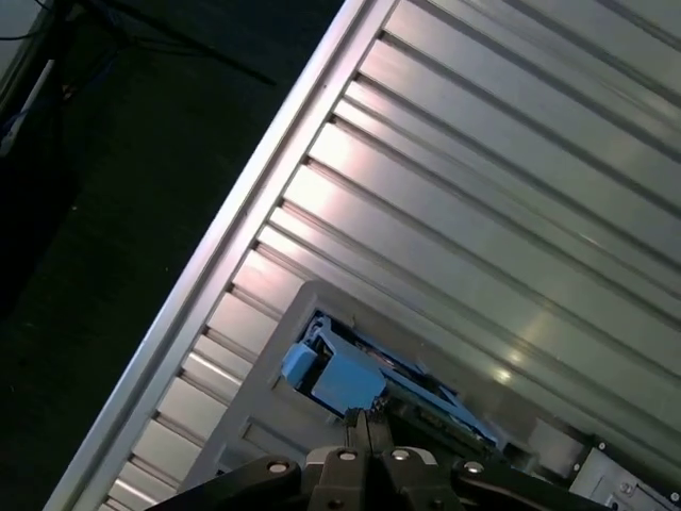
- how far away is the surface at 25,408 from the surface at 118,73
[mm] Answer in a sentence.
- That's roughly 939 mm.
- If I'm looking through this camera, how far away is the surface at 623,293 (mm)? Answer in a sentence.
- That's 340 mm.
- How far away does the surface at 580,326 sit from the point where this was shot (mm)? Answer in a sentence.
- That's 340 mm.
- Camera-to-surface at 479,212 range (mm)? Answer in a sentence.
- The depth is 339 mm.
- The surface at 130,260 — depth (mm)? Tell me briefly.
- Looks like 1127 mm.
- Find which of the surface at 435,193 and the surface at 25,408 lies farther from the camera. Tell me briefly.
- The surface at 25,408, by depth.
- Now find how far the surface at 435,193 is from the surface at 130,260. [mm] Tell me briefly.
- Somewhere around 1018 mm.
